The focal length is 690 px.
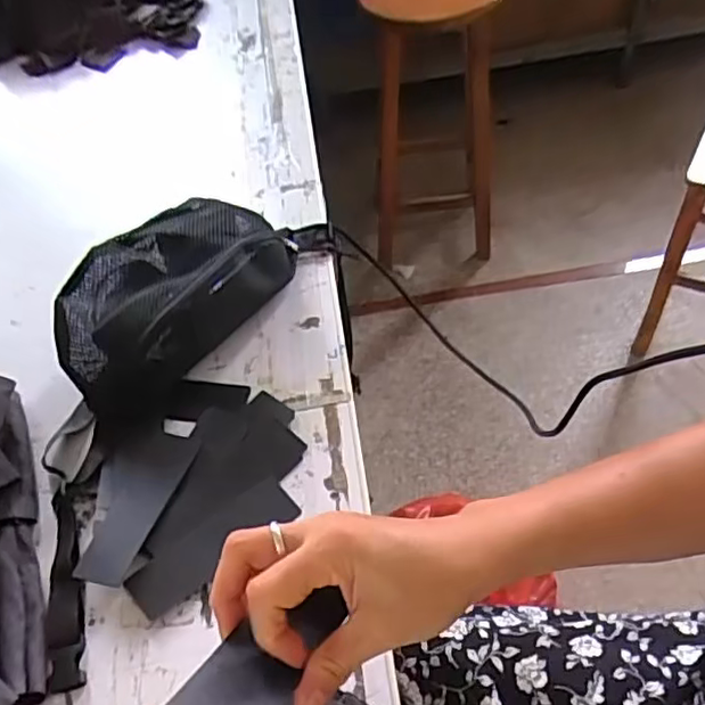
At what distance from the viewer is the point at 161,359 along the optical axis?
67.0 centimetres

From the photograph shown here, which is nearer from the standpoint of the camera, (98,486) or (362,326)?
(98,486)

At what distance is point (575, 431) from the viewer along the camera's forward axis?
148.6 cm

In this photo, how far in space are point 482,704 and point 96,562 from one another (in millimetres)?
337

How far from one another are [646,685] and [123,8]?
3.651 ft

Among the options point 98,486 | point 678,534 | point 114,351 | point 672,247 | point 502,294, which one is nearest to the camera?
point 678,534

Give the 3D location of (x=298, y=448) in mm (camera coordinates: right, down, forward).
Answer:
(-48, 88, 613)

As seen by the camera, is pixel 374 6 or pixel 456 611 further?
pixel 374 6

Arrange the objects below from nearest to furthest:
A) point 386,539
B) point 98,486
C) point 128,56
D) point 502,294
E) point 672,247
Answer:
1. point 386,539
2. point 98,486
3. point 128,56
4. point 672,247
5. point 502,294

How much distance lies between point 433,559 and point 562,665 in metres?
0.304

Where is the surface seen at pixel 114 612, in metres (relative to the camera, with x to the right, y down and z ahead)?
(-0.191, 0.209, 0.525)

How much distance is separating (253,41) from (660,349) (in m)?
1.132

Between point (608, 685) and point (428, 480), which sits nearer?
point (608, 685)

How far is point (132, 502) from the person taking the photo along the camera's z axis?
0.584 meters

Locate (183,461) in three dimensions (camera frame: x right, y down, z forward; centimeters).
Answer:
(-15.2, 10.1, 61.3)

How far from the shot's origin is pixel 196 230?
68.4cm

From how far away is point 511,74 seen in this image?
2.162 meters

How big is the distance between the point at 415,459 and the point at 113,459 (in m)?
0.953

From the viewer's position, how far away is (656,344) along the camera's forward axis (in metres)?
1.629

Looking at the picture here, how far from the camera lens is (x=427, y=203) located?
1.876 m

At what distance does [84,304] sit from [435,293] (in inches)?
48.82

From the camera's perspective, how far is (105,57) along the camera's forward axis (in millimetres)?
1059

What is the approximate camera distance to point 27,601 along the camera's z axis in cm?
52.9
